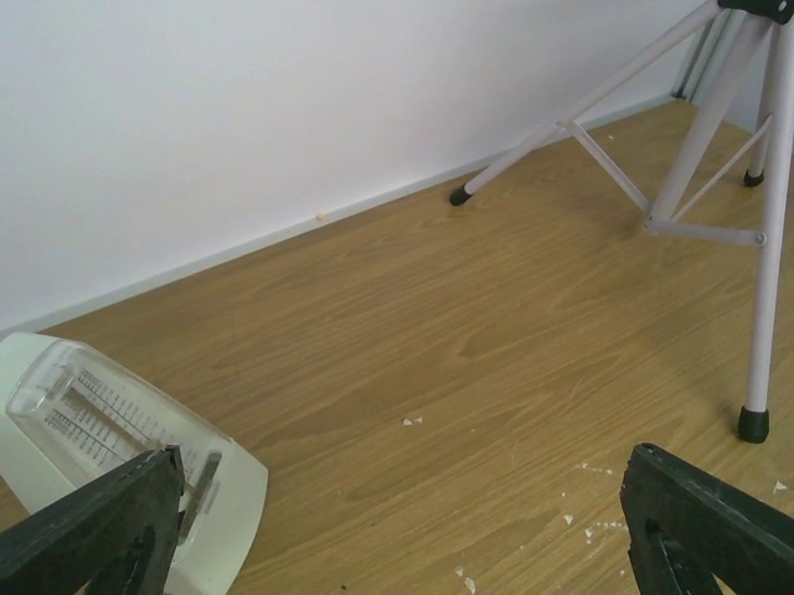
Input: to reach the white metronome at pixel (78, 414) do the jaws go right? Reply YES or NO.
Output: NO
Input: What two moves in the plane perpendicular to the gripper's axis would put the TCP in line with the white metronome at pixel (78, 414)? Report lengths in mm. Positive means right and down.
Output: -140, 64
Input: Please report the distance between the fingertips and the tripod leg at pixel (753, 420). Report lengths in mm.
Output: 386
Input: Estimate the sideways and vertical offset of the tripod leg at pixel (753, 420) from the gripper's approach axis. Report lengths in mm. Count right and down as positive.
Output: 271, 166
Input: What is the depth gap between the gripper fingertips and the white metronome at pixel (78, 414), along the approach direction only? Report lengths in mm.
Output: 99
